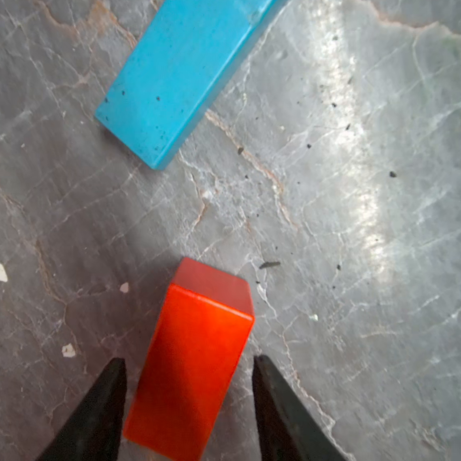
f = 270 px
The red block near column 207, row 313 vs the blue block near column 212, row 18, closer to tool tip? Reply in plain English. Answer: The red block is the nearer one.
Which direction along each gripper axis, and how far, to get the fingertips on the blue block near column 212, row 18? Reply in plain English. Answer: Shift 7 mm right, 102 mm up and 43 mm forward.
